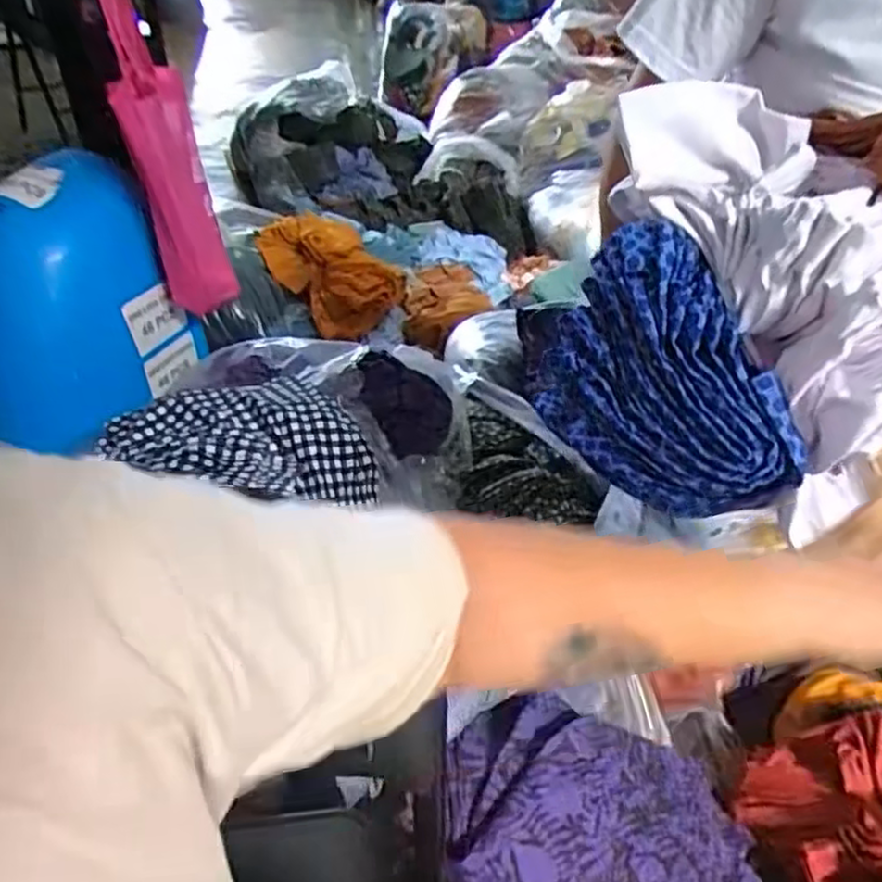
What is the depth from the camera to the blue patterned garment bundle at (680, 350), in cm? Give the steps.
Edge pixels: (614, 233), (773, 500)
Physical span across the line of sight ≈ 23.6 cm
Span in pixels = √((773 − 614)² + (500 − 233)²) = 311 px
Focal length ≈ 710 px
Distance from the camera = focal length × physical span / span in pixels = 710 × 23.6 / 311 = 53.9 cm
